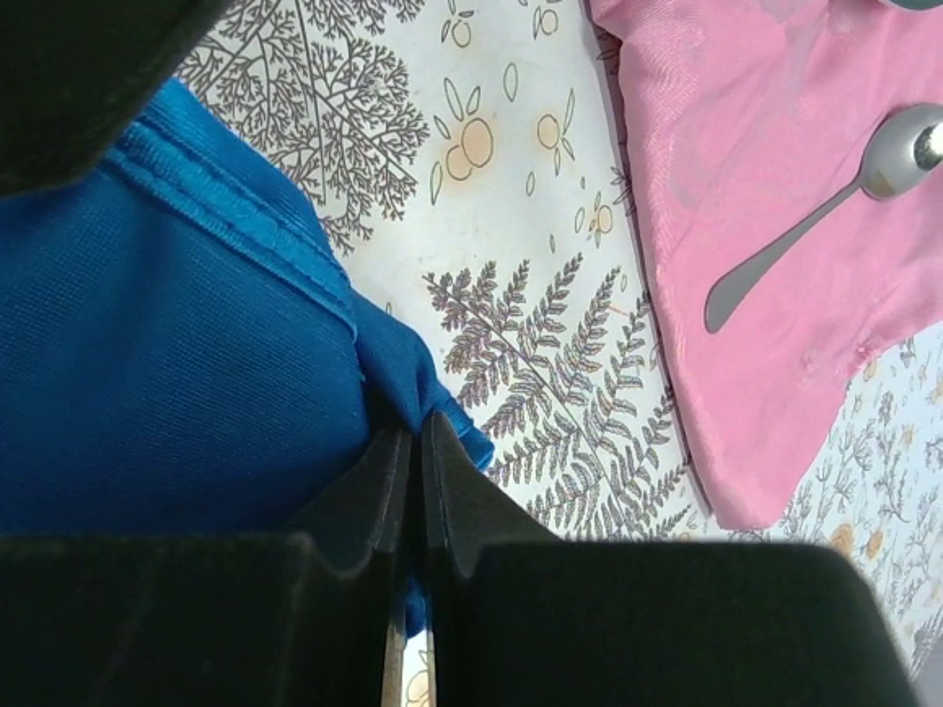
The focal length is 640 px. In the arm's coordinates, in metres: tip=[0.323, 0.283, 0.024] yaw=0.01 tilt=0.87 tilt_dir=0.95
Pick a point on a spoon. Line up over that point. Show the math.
Spoon: at (904, 149)
Spot straight below the gripper: (389, 413)
Gap right in the image ≈ 0.236 m
Gap up in the image ≈ 0.075 m
Image right, in the arm's axes = (cos(yaw), sin(yaw)) = (cos(0.01), sin(0.01)) = (1.000, 0.010)
Image up, in the arm's axes = (-sin(yaw), cos(yaw)) = (-0.010, 1.000)
Move = gap right × image right + gap up × image up = 0.236 × (1.000, 0.010) + 0.075 × (-0.010, 1.000) = (0.235, 0.077) m
Target = tip + move = (0.323, 0.283) + (0.235, 0.077) = (0.558, 0.360) m
Length of the move = √(0.235² + 0.077²) = 0.247 m
Lined up before moving (within 0.02 m)? 0.247 ≥ 0.02, so no
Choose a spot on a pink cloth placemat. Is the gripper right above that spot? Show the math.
Pink cloth placemat: at (764, 67)
Spot straight below the gripper: (389, 413)
Gap right in the image ≈ 0.125 m
Gap up in the image ≈ 0.093 m
Image right, in the arm's axes = (cos(yaw), sin(yaw)) = (cos(0.01), sin(0.01)) = (1.000, 0.010)
Image up, in the arm's axes = (-sin(yaw), cos(yaw)) = (-0.010, 1.000)
Move = gap right × image right + gap up × image up = 0.125 × (1.000, 0.010) + 0.093 × (-0.010, 1.000) = (0.124, 0.094) m
Target = tip + move = (0.323, 0.283) + (0.124, 0.094) = (0.447, 0.377) m
Length of the move = √(0.124² + 0.094²) = 0.156 m
Lined up (within 0.02 m)? 0.156 ≥ 0.02, so no
